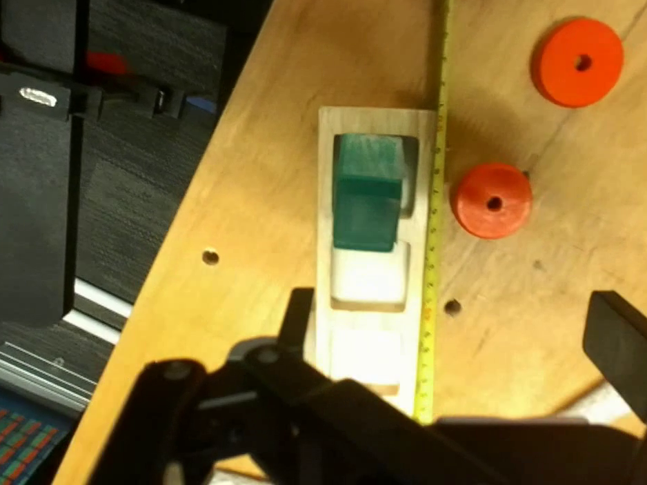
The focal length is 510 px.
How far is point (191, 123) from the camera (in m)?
1.132
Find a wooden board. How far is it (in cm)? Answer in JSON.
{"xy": [366, 339], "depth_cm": 28.0}
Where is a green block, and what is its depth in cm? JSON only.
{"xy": [370, 166], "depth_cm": 21.3}
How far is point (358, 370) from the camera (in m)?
0.288
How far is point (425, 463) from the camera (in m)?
0.075
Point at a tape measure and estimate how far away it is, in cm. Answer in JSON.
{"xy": [436, 185], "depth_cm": 24.5}
